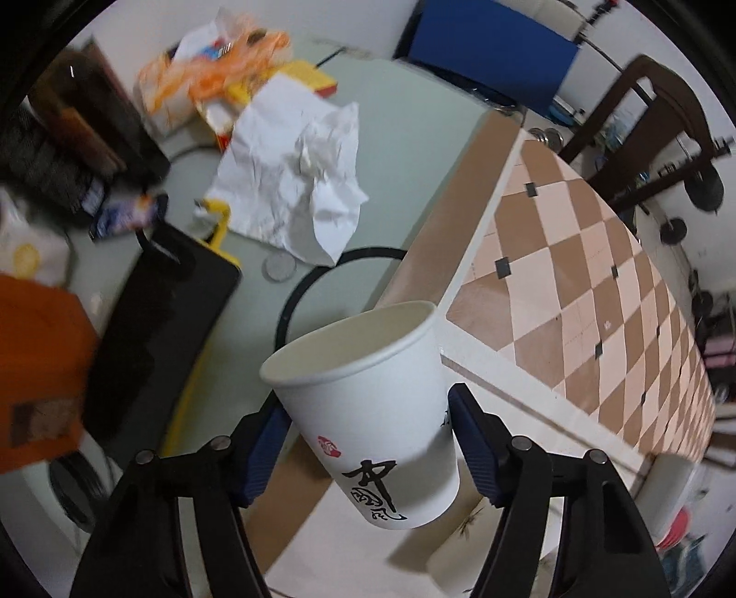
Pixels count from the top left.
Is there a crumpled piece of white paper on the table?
Yes, a crumpled white sheet is lying on the table.
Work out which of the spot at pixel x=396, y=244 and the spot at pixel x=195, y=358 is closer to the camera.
the spot at pixel x=195, y=358
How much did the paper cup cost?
The photo doesn't show what the cup cost, so I can't tell.
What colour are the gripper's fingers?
Black.
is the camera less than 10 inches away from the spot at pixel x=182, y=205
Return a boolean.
true
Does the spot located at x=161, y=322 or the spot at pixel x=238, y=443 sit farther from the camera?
the spot located at x=161, y=322
